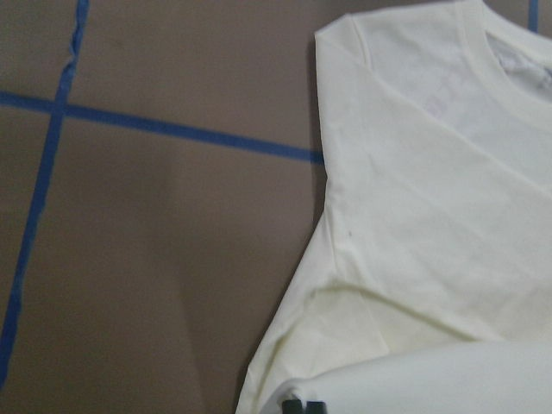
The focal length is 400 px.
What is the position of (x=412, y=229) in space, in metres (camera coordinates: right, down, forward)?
(0.114, 0.017, 0.335)

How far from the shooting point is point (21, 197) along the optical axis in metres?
0.300

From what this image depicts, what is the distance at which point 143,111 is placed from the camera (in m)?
0.319

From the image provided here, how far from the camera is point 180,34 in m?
0.333

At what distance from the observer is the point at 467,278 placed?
336 millimetres

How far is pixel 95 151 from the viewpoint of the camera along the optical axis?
0.311m

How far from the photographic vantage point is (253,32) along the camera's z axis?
1.120 feet

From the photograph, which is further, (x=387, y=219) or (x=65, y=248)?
(x=387, y=219)

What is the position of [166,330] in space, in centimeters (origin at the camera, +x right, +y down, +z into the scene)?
(-8.2, 9.1, 30.1)

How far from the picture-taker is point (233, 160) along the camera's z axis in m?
0.324

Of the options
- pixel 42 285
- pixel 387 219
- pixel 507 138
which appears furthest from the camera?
pixel 507 138

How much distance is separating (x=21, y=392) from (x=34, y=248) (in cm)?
10.1

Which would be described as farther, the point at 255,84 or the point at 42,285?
the point at 255,84

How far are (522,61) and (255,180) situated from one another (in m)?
0.275

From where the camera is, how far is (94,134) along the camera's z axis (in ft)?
1.024

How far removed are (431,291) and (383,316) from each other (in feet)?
0.152

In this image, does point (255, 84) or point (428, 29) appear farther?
point (428, 29)

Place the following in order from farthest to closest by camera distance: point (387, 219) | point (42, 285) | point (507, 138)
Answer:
point (507, 138)
point (387, 219)
point (42, 285)

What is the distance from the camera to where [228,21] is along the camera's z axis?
0.340 meters

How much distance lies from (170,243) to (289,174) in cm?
10.9

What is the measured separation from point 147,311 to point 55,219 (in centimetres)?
9.8

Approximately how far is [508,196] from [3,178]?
410mm

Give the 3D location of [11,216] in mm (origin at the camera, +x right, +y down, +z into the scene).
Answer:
(-196, 6, 296)
